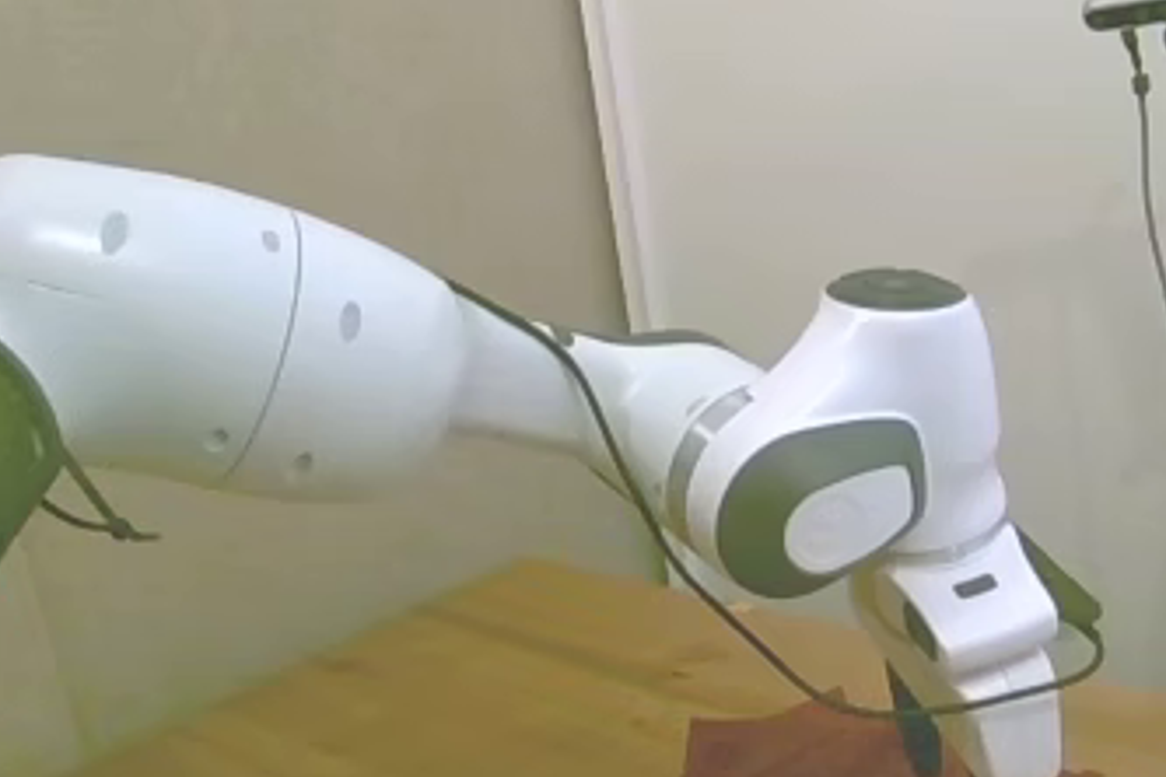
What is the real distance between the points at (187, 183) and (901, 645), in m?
0.46
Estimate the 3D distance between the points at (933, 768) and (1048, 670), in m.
0.20
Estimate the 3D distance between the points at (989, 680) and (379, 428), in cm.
32.9
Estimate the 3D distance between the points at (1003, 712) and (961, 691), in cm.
2.2
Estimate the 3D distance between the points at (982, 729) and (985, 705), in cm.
1.2
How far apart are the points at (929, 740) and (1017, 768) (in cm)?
16.7
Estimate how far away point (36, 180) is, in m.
0.44
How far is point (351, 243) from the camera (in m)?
0.49
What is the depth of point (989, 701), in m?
0.66
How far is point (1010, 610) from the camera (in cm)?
66.3
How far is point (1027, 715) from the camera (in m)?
0.66
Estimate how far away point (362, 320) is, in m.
0.48
